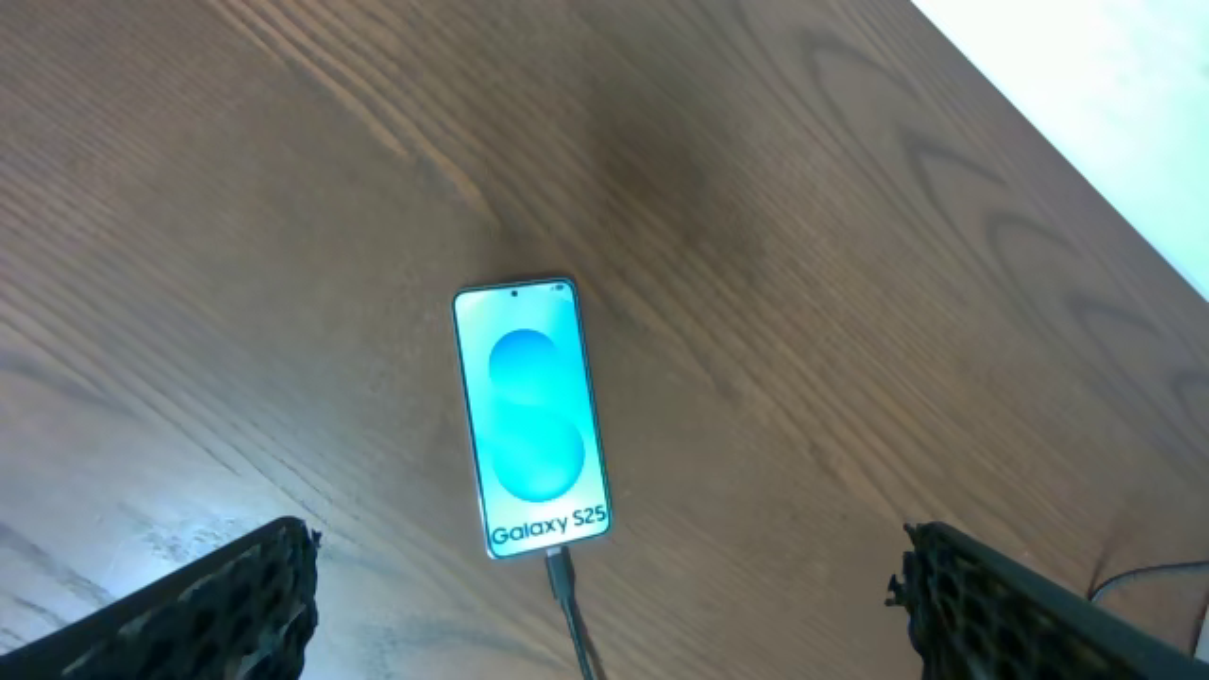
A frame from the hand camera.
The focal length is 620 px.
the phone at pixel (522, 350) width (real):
6.8 cm.
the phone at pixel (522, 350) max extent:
14.4 cm.
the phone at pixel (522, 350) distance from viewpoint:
33.8 cm.
